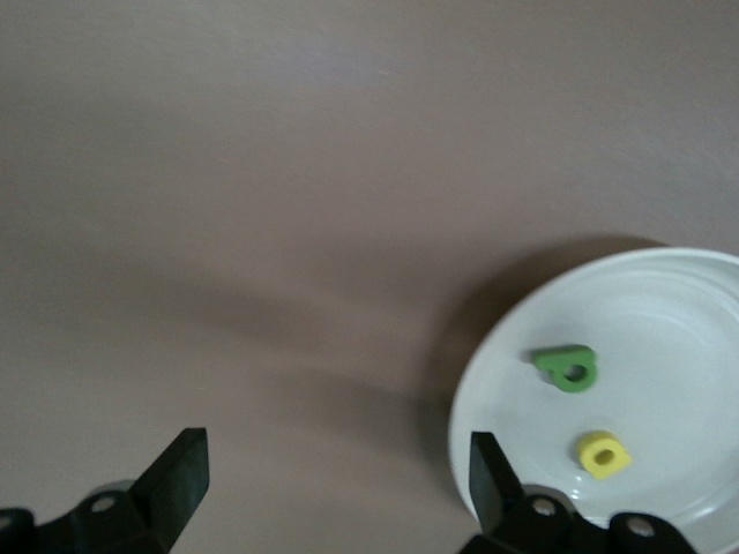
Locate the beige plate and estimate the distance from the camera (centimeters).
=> (647, 323), 23.6cm
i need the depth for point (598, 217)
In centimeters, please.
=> Its depth is about 22.5cm.
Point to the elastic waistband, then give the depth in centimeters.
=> No elastic waistband in view, so I can't say.
